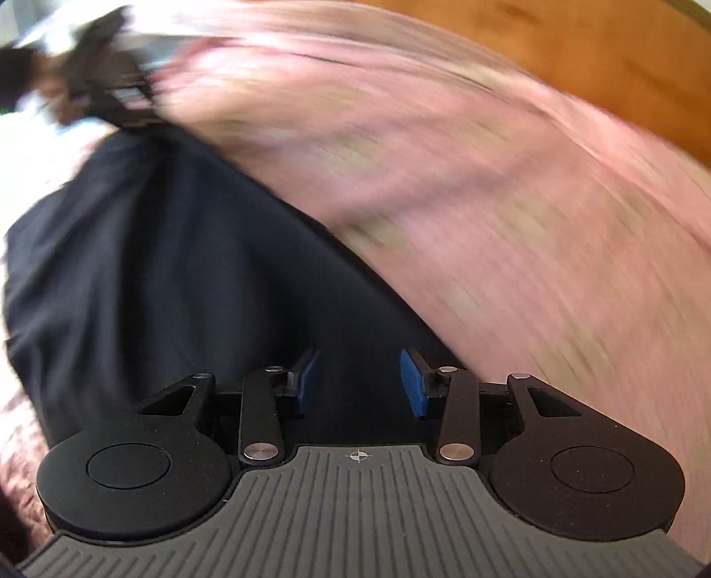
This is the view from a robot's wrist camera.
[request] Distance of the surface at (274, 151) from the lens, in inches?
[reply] About 11.9 in
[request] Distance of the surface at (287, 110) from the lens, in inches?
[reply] About 13.2 in
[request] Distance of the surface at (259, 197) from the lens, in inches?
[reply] About 9.6 in
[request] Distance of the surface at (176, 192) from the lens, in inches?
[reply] About 10.2 in
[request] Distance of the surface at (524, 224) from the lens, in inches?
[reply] About 9.3 in
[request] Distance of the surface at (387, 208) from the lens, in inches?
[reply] About 10.0 in
